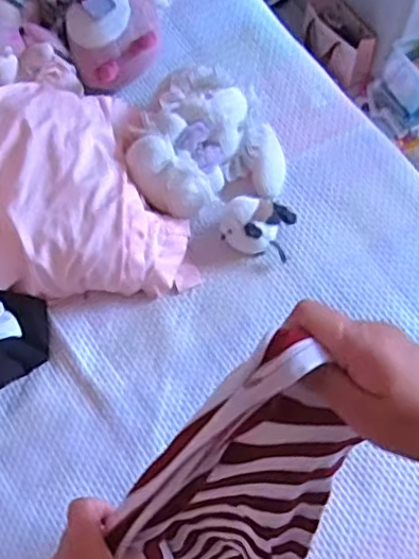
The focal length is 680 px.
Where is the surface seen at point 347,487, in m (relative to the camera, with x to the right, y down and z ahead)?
(0.179, 0.270, 0.867)

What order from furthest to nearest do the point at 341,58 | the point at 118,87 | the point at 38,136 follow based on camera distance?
1. the point at 341,58
2. the point at 118,87
3. the point at 38,136

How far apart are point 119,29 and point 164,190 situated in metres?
0.268

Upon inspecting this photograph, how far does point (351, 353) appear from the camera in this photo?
370mm

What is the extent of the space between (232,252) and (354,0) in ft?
3.327

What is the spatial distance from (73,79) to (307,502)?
0.801 m

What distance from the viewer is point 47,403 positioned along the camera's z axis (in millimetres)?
932

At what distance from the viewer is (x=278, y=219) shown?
3.350 ft

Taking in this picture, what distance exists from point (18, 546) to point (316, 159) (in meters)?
0.726

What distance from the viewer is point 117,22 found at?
1077mm

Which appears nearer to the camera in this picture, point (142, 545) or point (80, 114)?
point (142, 545)

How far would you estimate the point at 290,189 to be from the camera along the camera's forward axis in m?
1.078

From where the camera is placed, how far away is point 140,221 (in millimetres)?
967

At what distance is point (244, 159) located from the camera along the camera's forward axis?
1.074 m

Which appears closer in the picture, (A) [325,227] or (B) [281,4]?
(A) [325,227]

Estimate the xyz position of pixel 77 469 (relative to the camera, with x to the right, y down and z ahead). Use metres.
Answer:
(-0.178, 0.256, 0.890)

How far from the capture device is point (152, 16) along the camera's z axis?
116.0 cm

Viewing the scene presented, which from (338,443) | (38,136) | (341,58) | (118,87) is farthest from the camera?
(341,58)

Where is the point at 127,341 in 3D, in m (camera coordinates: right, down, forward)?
(-0.118, 0.090, 0.970)

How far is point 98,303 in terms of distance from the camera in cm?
100.0

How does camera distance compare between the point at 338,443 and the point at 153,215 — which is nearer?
the point at 338,443

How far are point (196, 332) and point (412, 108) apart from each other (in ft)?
3.281

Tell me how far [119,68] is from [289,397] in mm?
836
